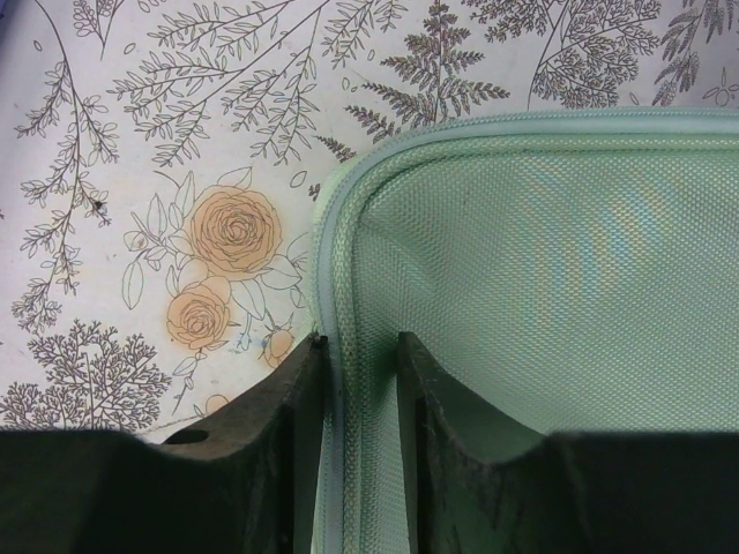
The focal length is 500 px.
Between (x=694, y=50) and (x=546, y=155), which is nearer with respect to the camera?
(x=546, y=155)

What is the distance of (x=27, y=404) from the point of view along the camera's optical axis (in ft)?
0.684

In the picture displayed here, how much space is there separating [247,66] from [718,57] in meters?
0.233

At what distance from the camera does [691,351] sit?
16.9 centimetres

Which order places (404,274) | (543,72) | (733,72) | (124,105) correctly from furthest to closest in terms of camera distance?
1. (733,72)
2. (543,72)
3. (124,105)
4. (404,274)

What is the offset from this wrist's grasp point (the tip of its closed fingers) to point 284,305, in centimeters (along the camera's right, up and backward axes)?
(-3.5, 0.7, -7.6)

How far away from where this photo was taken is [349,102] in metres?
0.219

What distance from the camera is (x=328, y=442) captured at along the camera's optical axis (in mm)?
141

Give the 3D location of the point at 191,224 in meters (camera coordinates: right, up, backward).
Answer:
(-0.076, 0.022, -0.213)

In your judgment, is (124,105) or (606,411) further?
(124,105)

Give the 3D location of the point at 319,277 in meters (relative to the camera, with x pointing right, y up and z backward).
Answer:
(-0.014, 0.000, -0.135)

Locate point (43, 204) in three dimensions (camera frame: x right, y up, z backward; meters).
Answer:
(-0.133, 0.029, -0.200)

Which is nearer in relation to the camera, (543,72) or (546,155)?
(546,155)

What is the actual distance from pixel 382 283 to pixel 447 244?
0.023m

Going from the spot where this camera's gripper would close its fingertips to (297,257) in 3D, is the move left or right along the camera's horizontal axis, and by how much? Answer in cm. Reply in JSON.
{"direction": "left", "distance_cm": 2.9}

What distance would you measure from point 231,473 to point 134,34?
209 mm

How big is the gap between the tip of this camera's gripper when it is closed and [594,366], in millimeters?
78

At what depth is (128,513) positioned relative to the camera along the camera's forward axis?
1.31 inches

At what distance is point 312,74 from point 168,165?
7.2cm

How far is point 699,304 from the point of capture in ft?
0.547

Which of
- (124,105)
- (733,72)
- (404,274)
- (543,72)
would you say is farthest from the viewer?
(733,72)

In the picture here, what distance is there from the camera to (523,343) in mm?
160

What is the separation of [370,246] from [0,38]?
6.79 inches

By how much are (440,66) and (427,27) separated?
18 mm

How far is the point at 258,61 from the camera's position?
210mm

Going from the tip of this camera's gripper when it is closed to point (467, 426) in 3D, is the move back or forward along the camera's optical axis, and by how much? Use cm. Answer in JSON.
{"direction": "back", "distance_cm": 7.0}

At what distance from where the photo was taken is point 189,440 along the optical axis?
0.238 ft
